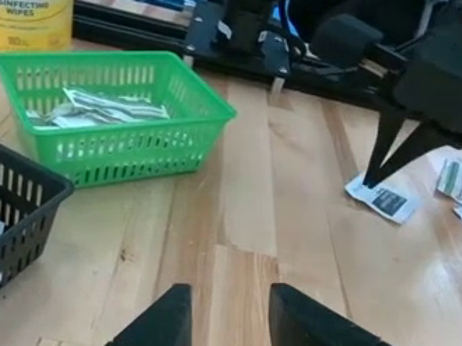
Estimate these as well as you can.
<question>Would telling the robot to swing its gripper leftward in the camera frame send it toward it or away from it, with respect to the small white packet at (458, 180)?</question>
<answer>away from it</answer>
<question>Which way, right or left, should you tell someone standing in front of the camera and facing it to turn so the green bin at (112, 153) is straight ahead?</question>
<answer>right</answer>
